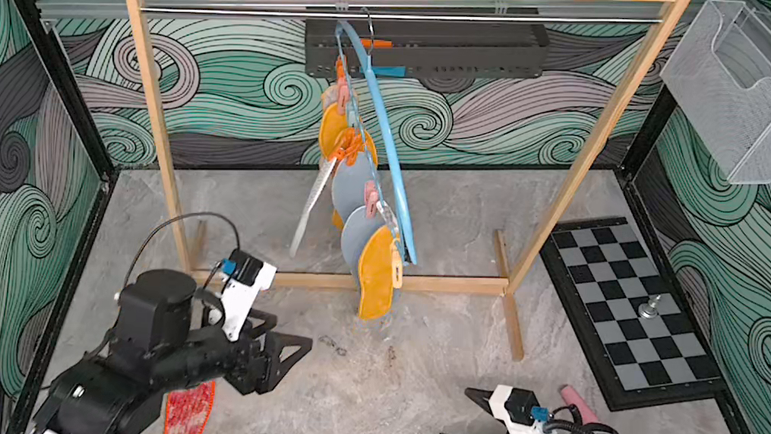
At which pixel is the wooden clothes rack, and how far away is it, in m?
(507, 281), 0.991 m
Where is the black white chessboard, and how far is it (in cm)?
(636, 339), 92.5 cm
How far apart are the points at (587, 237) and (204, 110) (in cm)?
81.4
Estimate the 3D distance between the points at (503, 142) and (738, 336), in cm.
56.8
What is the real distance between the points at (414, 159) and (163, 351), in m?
0.827
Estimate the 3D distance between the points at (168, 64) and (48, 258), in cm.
43.9
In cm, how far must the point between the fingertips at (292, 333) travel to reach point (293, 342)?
5.5
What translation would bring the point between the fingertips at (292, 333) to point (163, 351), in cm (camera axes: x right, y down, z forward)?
-11.6, -1.2, -13.7
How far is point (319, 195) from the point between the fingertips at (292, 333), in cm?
22.0
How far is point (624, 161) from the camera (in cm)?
125.7
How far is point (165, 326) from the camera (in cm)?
52.2
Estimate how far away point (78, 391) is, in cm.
47.8
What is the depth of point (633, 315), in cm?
95.8
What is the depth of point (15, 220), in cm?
94.6
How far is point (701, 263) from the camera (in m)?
1.045
